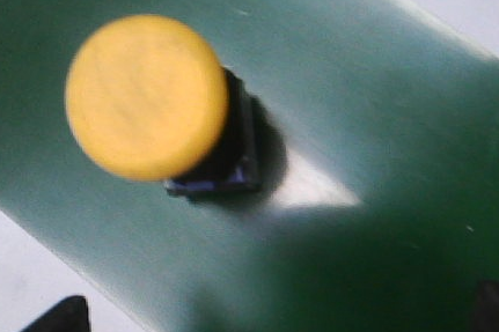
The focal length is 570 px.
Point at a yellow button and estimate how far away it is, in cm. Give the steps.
Pixel: (147, 93)
Endpoints: (147, 15), (147, 179)
Size in the image = 179 - 15 = 164 px
Real size ≈ 3.8 cm
Distance = focal length * real size / size in the image = 570 * 3.8 / 164 = 13.2 cm
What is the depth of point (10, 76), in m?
0.209
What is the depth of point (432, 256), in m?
0.189
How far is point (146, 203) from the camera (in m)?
0.200
